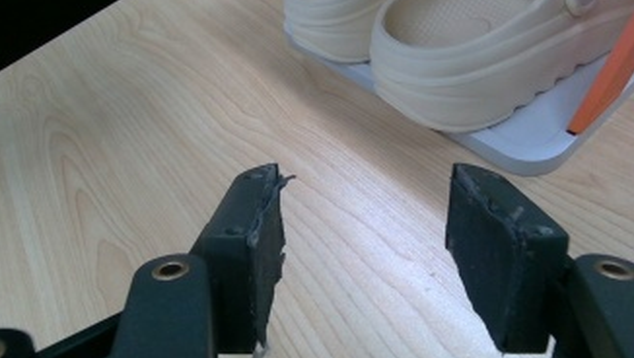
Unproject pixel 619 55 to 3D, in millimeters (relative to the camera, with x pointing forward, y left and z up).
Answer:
(188, -140, 57)

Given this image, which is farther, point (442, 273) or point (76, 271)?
point (76, 271)

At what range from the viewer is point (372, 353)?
0.189m

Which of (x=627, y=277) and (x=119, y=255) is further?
(x=119, y=255)

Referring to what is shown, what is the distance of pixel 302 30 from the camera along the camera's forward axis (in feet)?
0.923

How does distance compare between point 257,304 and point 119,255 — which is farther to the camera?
point 119,255

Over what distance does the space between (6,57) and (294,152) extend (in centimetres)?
41.7

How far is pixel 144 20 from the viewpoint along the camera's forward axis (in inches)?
17.51

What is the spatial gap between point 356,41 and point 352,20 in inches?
0.61

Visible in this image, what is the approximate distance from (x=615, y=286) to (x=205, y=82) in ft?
1.087

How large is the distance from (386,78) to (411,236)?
8.5 centimetres

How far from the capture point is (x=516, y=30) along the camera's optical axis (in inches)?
7.69

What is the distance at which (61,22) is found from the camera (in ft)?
1.651

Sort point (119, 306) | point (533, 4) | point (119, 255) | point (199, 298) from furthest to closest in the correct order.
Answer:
point (119, 255)
point (119, 306)
point (533, 4)
point (199, 298)

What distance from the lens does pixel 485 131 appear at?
0.749 ft

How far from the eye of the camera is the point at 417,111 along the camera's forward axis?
223mm

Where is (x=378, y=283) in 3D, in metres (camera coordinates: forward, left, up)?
(0.207, -0.030, -0.051)

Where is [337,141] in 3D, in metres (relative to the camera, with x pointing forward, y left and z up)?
(0.270, -0.013, 0.024)

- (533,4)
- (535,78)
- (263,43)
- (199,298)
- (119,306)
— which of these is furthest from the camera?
(263,43)

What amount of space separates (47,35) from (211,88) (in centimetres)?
29.6

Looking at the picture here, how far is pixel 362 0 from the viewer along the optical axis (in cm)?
25.8

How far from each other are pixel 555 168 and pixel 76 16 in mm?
539

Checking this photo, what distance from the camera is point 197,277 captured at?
6.8cm
